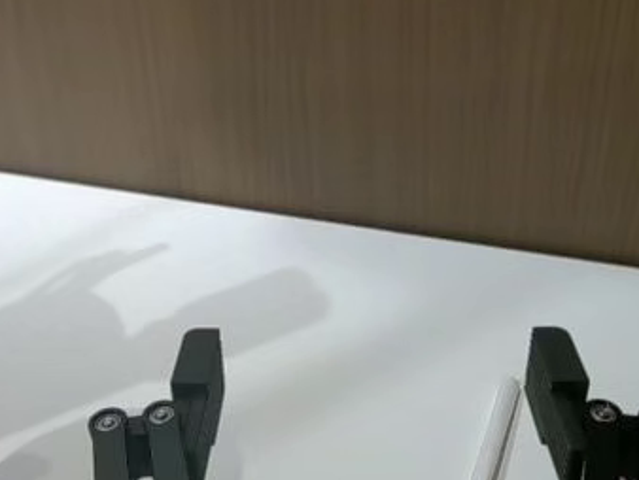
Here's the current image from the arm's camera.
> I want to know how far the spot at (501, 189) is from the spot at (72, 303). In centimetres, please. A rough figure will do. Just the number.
25
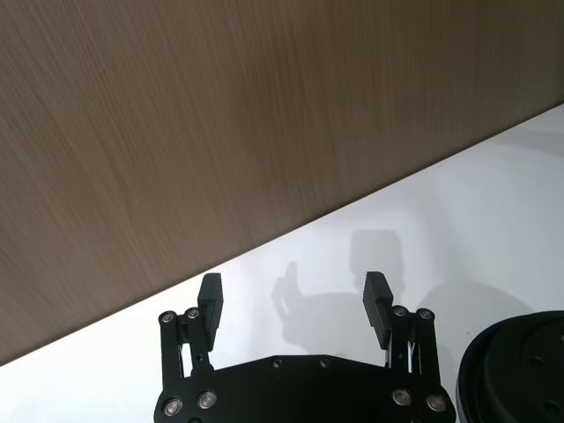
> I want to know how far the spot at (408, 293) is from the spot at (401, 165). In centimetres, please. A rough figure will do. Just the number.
23
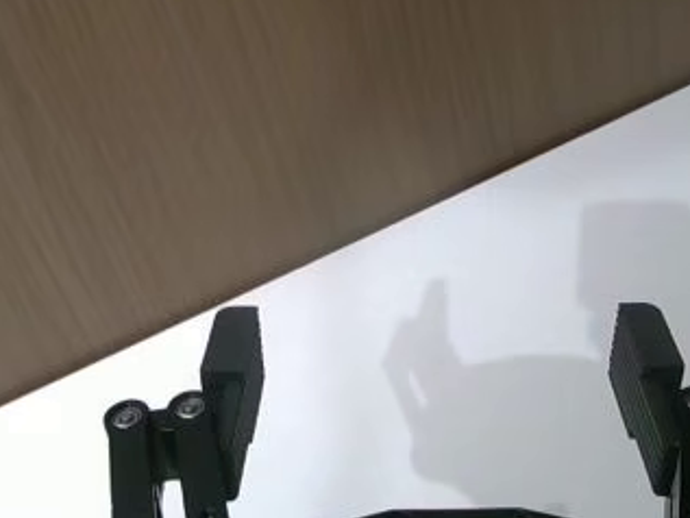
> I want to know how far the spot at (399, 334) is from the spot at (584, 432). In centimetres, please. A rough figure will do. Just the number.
9
